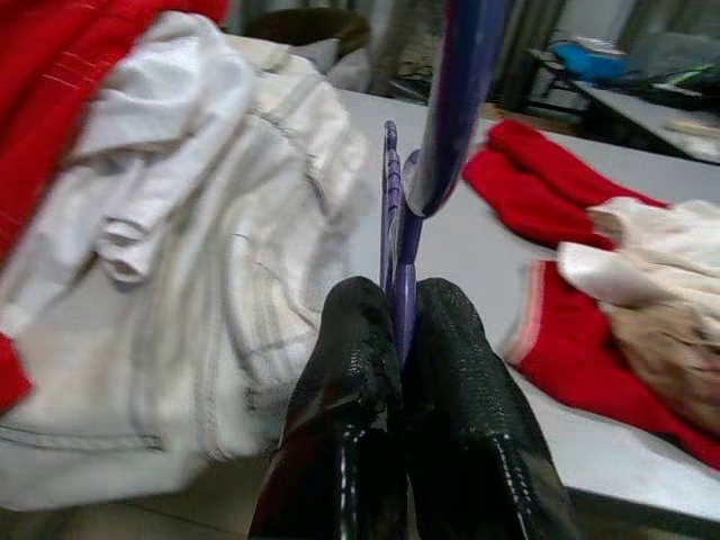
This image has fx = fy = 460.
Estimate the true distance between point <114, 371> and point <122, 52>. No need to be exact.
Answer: roughly 17 centimeters
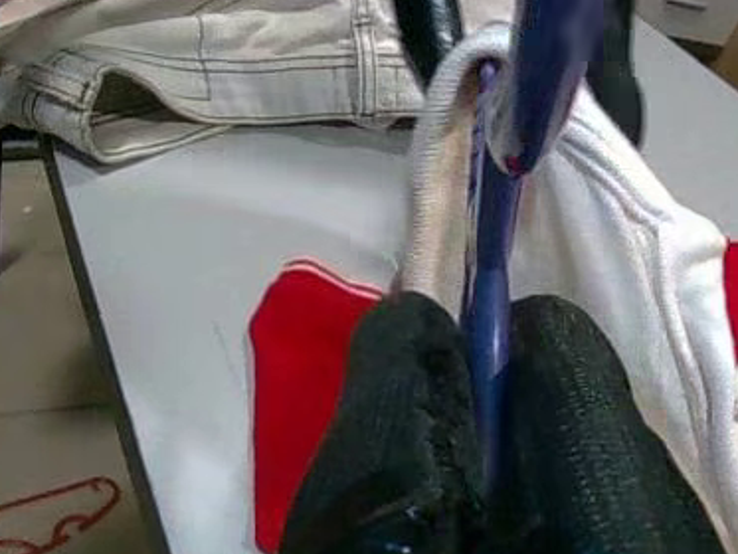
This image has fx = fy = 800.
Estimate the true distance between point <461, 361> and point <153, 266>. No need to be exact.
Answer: roughly 27 centimeters
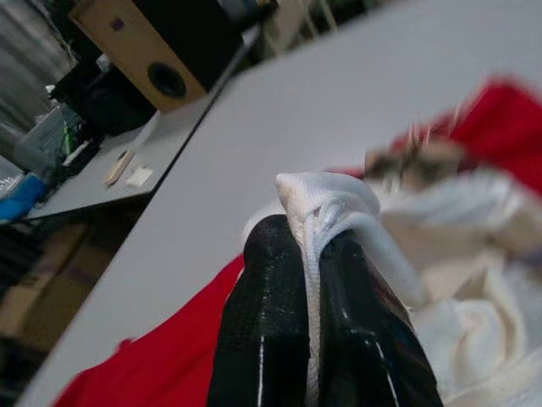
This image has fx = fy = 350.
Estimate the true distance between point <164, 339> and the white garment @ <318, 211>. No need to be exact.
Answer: roughly 37 centimeters
